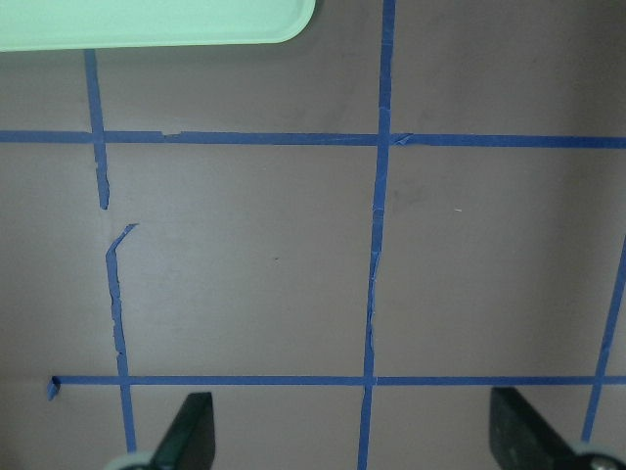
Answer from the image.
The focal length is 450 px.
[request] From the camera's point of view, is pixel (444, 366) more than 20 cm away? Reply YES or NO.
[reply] YES
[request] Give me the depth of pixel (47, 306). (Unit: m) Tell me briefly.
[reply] Pixel (47, 306) appears at a camera distance of 0.429 m.
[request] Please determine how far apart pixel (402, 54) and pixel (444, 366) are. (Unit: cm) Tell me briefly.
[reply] The 3D distance between pixel (402, 54) and pixel (444, 366) comes to 29.9 cm.
